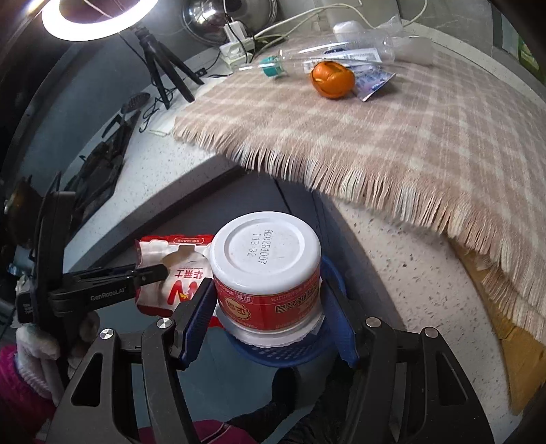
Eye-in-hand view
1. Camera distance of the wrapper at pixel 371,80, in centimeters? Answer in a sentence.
The camera depth at the wrapper at pixel 371,80 is 18.2 cm.
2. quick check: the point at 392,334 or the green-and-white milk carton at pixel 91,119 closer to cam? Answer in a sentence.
I don't see any green-and-white milk carton in this image.
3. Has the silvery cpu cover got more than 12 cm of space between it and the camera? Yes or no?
I can't spot any silvery cpu cover.
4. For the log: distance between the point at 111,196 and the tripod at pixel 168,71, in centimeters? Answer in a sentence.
The tripod at pixel 168,71 lies at a distance from the point at 111,196 of about 25.4 cm.
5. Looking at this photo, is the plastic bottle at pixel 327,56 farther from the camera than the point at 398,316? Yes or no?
yes
